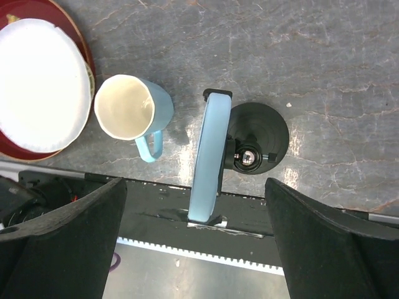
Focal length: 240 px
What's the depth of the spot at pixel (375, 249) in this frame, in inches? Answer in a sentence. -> The spot at pixel (375, 249) sits about 2 inches away.
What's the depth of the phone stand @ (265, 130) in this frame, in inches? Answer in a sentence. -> The phone stand @ (265, 130) sits about 15 inches away.
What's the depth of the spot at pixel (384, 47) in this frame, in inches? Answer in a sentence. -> The spot at pixel (384, 47) sits about 13 inches away.
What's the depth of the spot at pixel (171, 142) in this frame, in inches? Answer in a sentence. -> The spot at pixel (171, 142) sits about 16 inches away.
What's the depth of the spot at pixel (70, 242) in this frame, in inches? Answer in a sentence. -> The spot at pixel (70, 242) sits about 3 inches away.
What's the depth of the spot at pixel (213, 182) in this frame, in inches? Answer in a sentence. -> The spot at pixel (213, 182) sits about 6 inches away.
